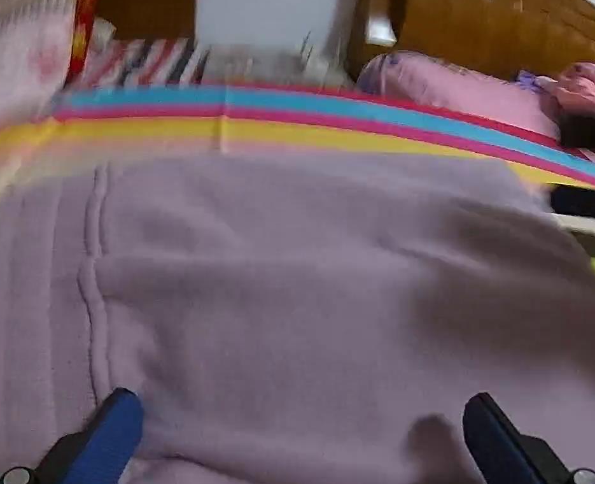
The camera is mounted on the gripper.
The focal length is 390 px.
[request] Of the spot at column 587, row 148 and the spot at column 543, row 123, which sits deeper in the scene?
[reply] The spot at column 543, row 123.
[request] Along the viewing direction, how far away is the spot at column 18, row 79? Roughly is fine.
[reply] ~691 millimeters.
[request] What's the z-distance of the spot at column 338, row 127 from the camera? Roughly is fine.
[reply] ~378 millimeters.
